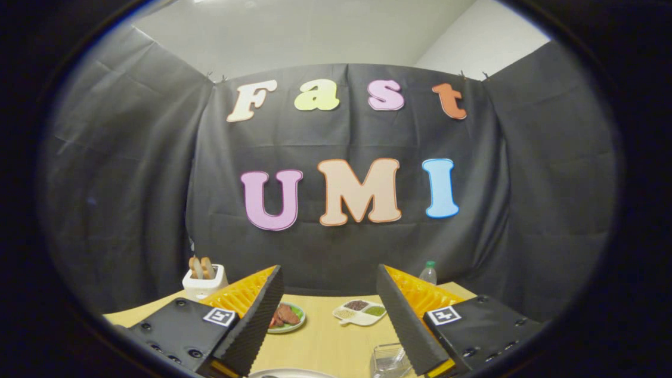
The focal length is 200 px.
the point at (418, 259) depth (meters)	0.710
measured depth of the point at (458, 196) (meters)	0.725
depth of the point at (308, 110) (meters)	0.812
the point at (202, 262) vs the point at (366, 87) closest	point at (202, 262)
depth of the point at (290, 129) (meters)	0.801
